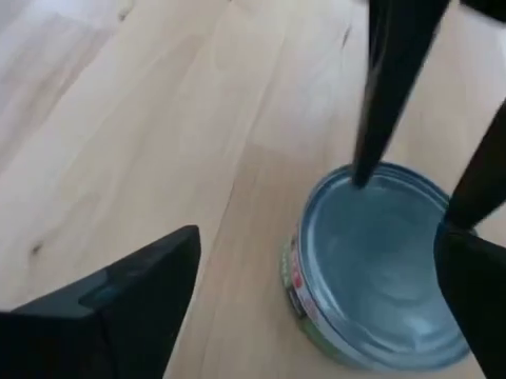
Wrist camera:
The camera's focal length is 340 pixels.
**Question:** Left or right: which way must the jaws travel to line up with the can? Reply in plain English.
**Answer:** Relative to my fingers, the can is on my right.

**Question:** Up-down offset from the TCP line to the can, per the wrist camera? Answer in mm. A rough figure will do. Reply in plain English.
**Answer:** From the hand camera's perspective, the can is offset from the gripper centerline by 29 mm down.

